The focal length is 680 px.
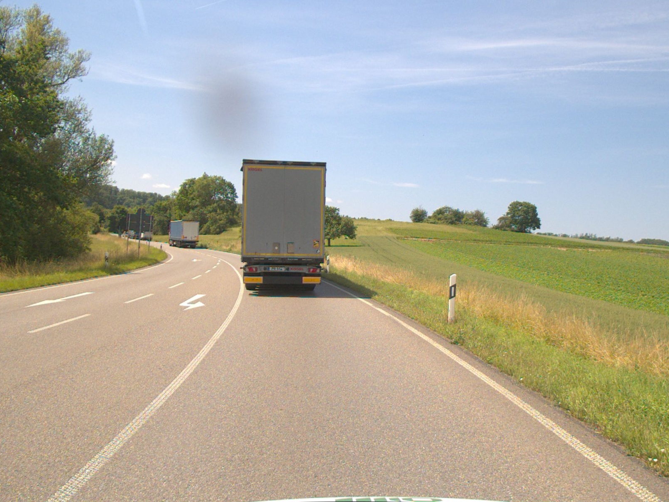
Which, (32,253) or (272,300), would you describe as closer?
(272,300)

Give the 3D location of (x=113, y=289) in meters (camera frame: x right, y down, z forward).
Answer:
(-7.20, 1.20, 22.24)

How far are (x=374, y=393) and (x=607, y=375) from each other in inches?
103

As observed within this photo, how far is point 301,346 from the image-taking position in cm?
1047

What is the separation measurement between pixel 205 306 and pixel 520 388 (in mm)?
11245

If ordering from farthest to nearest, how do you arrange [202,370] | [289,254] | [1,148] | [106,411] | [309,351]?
[1,148] → [289,254] → [309,351] → [202,370] → [106,411]

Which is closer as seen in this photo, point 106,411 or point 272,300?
point 106,411

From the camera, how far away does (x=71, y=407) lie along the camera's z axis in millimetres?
6496

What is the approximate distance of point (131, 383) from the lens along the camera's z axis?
7590 mm

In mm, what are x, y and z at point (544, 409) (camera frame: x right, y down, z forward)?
(2043, 1471, 6523)

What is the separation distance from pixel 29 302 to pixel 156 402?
12432 millimetres

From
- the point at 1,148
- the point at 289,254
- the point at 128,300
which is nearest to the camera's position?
the point at 128,300

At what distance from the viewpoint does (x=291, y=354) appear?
31.9ft

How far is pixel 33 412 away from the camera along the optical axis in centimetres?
636

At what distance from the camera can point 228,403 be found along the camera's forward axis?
6710 millimetres

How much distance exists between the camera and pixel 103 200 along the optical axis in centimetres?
5199

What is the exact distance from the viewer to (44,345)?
10.4 meters

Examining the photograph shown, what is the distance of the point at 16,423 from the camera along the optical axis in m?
5.93

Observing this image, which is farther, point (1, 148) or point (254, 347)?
point (1, 148)

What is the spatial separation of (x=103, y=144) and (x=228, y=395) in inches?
1791

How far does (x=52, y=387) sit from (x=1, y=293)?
14.0 meters

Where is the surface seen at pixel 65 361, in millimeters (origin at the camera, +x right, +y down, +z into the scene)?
(-3611, 1411, 9197)

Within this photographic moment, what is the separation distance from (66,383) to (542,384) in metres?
5.32
